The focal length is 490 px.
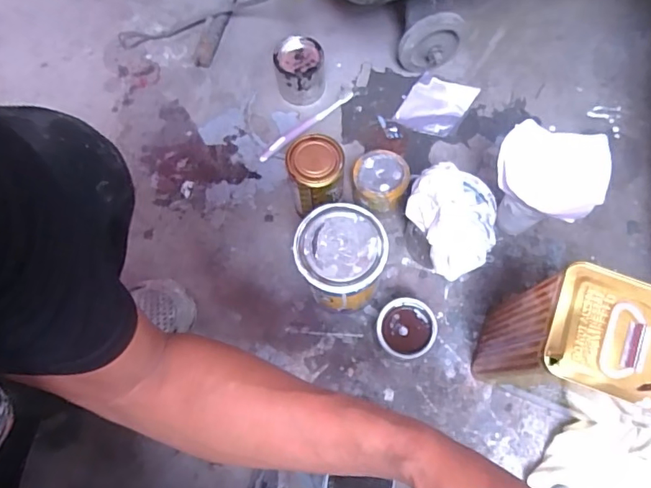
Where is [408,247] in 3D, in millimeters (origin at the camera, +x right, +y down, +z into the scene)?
(120, 5, 702)

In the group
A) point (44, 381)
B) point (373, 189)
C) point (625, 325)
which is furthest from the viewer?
point (373, 189)

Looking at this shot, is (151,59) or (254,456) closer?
(254,456)

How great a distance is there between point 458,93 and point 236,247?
419 mm

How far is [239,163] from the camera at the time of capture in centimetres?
76.3

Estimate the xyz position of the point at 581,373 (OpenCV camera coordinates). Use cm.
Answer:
(20.9, 10.6, 39.0)

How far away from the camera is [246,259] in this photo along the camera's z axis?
2.343 ft

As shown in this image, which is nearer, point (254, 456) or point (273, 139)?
point (254, 456)

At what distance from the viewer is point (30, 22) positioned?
865 mm

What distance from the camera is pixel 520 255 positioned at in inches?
27.21

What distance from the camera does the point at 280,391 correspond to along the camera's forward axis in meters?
0.345

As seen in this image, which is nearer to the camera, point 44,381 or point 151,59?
point 44,381

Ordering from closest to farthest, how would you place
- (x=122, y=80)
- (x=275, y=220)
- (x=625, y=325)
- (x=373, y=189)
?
(x=625, y=325)
(x=373, y=189)
(x=275, y=220)
(x=122, y=80)

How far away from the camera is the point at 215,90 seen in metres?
0.807

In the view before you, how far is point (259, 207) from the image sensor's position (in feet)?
2.410

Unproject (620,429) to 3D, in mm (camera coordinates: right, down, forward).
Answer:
(355, 224, 574)

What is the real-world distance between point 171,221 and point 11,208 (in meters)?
0.503

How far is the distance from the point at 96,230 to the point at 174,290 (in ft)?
1.119

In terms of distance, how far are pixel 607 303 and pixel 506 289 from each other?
0.261 metres

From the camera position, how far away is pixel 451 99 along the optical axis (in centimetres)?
76.6

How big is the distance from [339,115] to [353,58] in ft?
0.400

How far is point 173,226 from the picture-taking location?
73.1 cm

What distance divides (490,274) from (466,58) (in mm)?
384
